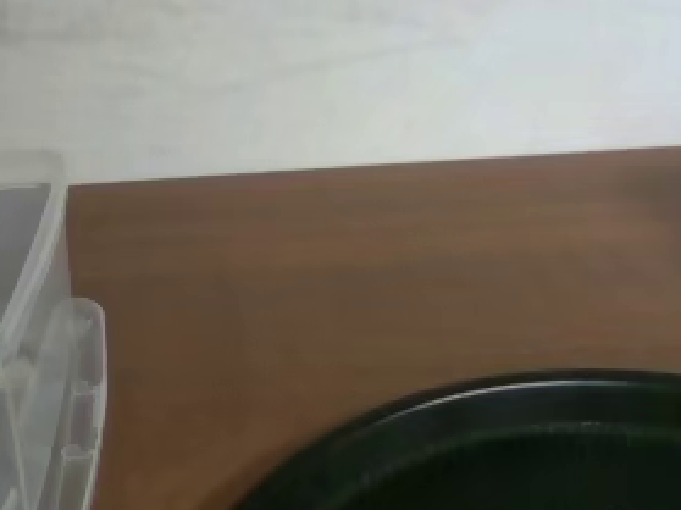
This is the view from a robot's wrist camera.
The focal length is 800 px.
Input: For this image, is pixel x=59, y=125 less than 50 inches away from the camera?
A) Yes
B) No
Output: A) Yes
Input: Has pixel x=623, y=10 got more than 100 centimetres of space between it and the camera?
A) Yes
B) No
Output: B) No
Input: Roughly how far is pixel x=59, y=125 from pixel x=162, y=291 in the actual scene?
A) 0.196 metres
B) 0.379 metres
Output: A) 0.196 metres
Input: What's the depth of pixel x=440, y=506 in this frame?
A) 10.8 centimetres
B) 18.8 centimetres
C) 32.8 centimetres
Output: C) 32.8 centimetres
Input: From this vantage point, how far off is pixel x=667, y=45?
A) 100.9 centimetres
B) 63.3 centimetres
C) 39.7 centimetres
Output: B) 63.3 centimetres
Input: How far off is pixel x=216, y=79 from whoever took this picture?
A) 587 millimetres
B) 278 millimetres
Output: A) 587 millimetres
